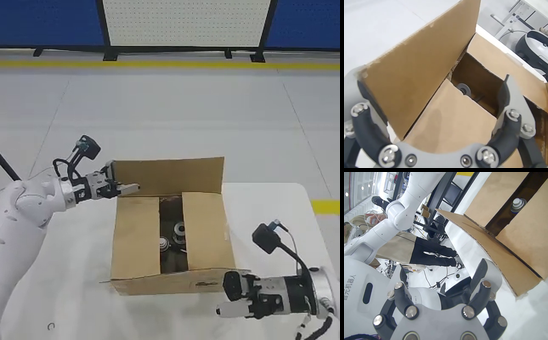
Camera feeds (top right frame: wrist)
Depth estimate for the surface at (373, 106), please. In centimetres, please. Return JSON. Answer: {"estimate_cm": 8.2}
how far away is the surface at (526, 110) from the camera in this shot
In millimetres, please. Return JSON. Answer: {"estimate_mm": 93}
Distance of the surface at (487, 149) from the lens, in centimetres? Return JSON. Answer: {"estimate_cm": 6.4}
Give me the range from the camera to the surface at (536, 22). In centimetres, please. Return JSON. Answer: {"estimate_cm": 250.2}
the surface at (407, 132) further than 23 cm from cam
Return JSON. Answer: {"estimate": false}
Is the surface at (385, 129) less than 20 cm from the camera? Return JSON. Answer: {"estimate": true}
